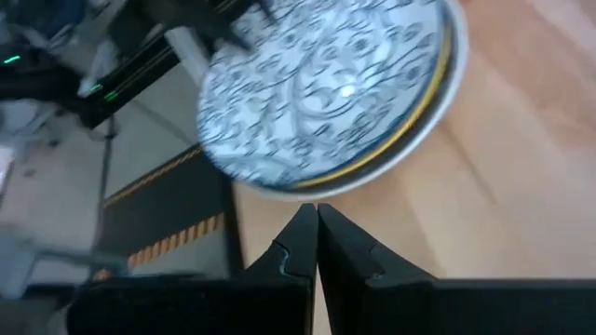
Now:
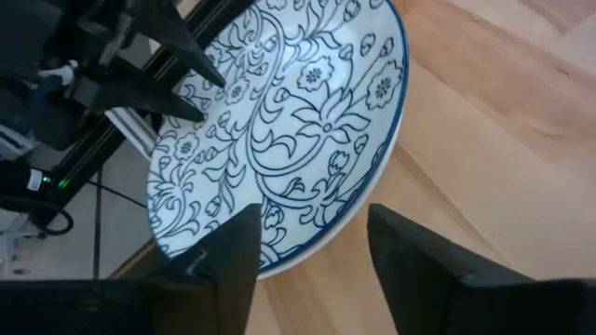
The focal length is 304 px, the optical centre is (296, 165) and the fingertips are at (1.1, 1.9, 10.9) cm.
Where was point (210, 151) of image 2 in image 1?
[258, 84]
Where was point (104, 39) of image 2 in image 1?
out of view
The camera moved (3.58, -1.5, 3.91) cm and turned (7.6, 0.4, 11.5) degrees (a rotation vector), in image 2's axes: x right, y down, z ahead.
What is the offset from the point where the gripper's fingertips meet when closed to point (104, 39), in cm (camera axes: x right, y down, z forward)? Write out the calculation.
In image 1: out of view, so can't triangulate
Depth by eye ≈ 19.6 cm
Right of the camera = (x − centre x) × depth ÷ focal length = (104 − 296) × 19.6 ÷ 304 = -12.4 cm
Down from the camera = (y − centre y) × depth ÷ focal length = (39 − 165) × 19.6 ÷ 304 = -8.1 cm
Offset = (right, down, depth) − fingertips = (-12.4, -8.1, 19.6) − (1.1, 1.9, 10.9) = (-13.5, -10.0, 8.7) cm
Would the fingertips close on that exact spot? no
